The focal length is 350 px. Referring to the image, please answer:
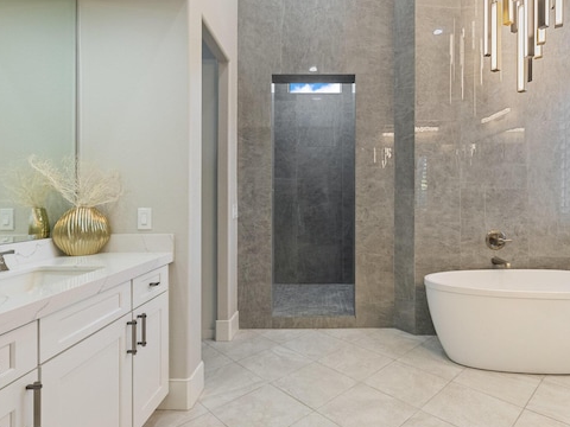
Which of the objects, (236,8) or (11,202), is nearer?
(11,202)

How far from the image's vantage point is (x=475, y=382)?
2189 mm

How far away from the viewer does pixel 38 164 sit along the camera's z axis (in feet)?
6.07

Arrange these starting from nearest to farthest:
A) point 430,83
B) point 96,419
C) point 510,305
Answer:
point 96,419 → point 510,305 → point 430,83

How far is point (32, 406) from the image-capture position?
1090 millimetres

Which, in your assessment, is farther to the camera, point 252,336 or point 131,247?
point 252,336

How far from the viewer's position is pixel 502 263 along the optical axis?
9.39ft

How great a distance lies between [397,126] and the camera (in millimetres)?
3117

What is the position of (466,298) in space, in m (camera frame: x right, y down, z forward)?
(1.25, 0.58, 2.31)

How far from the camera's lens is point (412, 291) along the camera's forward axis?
2999mm

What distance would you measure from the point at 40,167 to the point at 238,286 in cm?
187

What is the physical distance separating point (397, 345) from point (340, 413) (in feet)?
3.49

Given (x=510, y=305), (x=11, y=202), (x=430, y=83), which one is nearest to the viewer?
(x=11, y=202)

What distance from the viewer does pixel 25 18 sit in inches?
73.2

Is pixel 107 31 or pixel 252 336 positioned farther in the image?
pixel 252 336

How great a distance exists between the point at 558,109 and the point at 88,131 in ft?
12.2

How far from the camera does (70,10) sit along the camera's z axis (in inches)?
79.8

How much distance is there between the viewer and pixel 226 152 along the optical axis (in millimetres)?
2974

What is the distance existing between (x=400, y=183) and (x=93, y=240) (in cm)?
243

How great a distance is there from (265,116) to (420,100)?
1408mm

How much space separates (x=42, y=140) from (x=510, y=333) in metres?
3.05

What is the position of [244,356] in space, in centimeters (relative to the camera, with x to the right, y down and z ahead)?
(-30, 108, 269)

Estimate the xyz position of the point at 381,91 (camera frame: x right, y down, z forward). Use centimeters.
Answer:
(91, -114, 313)
